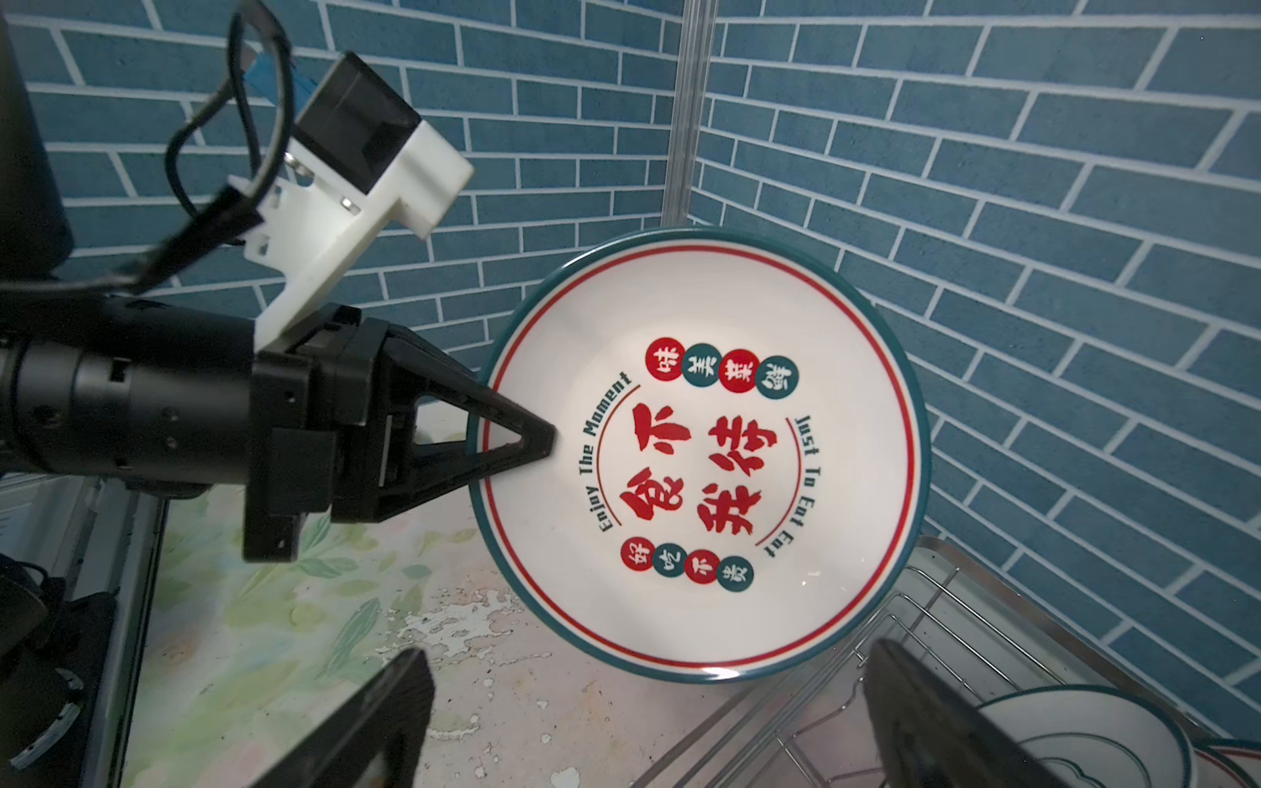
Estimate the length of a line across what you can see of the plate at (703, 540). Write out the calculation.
Real size ≈ 18.6 cm
Edges: (678, 680), (726, 232)
Apparent size = √((726 - 678)² + (680 - 232)²) = 451 px
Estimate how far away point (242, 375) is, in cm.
12.7
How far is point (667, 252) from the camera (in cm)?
17.9
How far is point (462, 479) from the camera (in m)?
0.178
